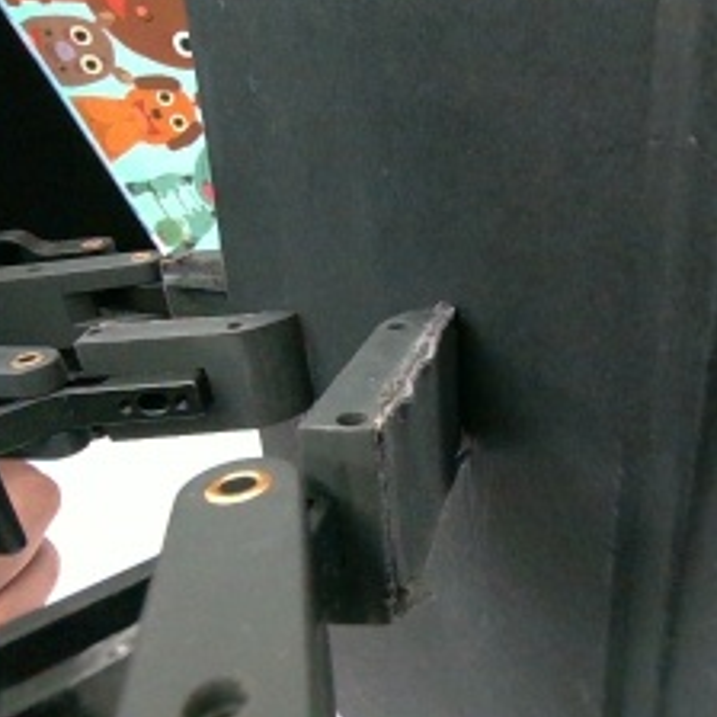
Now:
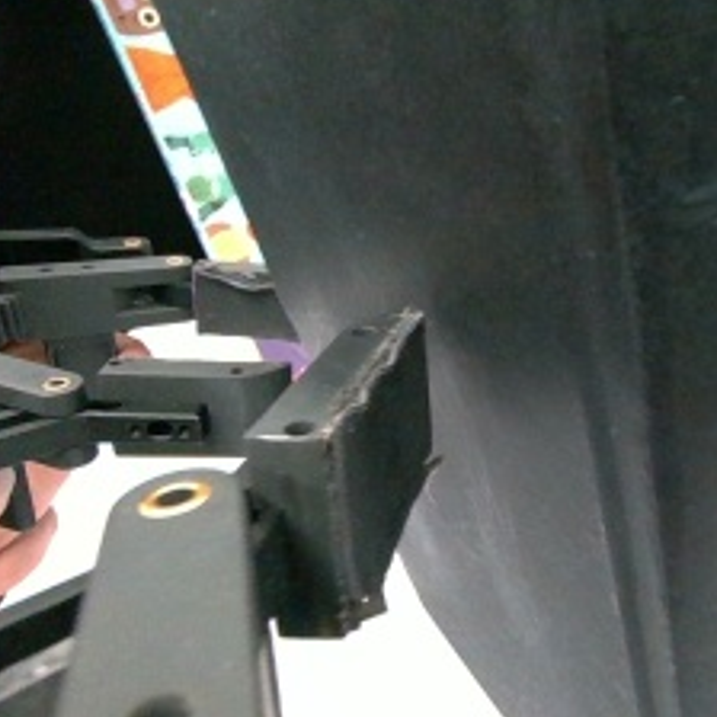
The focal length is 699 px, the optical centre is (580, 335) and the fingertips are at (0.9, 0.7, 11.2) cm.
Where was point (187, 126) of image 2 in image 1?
[148, 170]
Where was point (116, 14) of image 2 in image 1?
[57, 66]
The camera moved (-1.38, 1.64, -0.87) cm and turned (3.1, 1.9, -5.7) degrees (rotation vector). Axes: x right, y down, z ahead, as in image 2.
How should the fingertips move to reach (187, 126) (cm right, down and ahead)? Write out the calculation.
Same point in image 1: (148, 170)
Lens distortion: small
With the camera's turn undone = (148, 170) rotated by (-3.1, -1.9, 5.7) degrees = (138, 163)
Parallax in x = 138 - 187 = -49 px
Pixels from centre = 138 - 580 = -442 px
Depth = (focal length × move right - pixels from centre × move ahead) / parallax = (699 × (-1.38) - (-442) × (-0.87)) / (-49) = (-964.62 - 384.54) / (-49) = -1349.16 / (-49) = 27.5 cm
Right of the camera ≈ -15.6 cm
Down from the camera ≈ -8.3 cm
Offset = (right, down, depth) - fingertips = (-15.6, -8.3, 27.5) - (0.9, 0.7, 11.2) = (-16.5, -9.0, 16.3) cm
Between the fingers? no
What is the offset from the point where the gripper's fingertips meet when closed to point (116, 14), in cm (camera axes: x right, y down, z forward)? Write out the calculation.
Same point in image 1: (57, 66)
Lens distortion: small
With the camera's turn undone = (57, 66) rotated by (-3.1, -1.9, 5.7) degrees = (60, 51)
Parallax in x = 60 - 116 = -56 px
Pixels from centre = 60 - 580 = -520 px
Depth = (focal length × move right - pixels from centre × move ahead) / parallax = (699 × (-1.38) - (-520) × (-0.87)) / (-56) = (-964.62 - 452.4) / (-56) = -1417.02 / (-56) = 25.3 cm
Right of the camera ≈ -17.0 cm
Down from the camera ≈ -11.8 cm
Offset = (right, down, depth) - fingertips = (-17.0, -11.8, 25.3) - (0.9, 0.7, 11.2) = (-17.9, -12.5, 14.1) cm
Between the fingers? no
